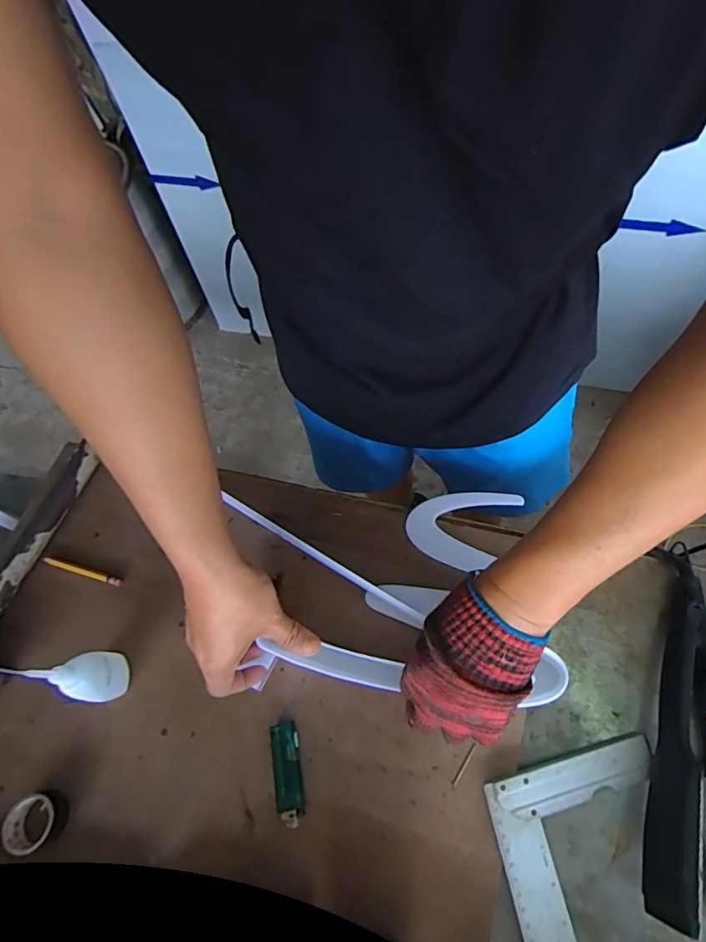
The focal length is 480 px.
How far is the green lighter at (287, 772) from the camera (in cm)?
43.2
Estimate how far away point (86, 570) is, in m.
0.53
